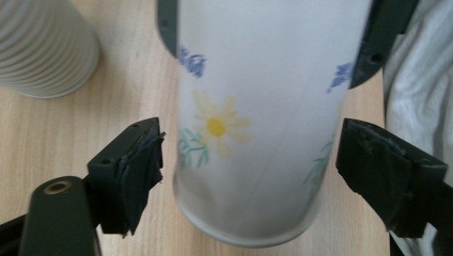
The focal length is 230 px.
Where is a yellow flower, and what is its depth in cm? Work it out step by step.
Position in the image: (222, 123)
Edges: (202, 124), (249, 124)
Size in pixels = 249 − 202 = 47 px
True size ≈ 1.3 cm
Depth = focal length × true size ÷ size in pixels = 230 × 1.3 ÷ 47 = 6.4 cm
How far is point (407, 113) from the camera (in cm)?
19.0
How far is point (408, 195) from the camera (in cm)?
6.6
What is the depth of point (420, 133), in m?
0.186
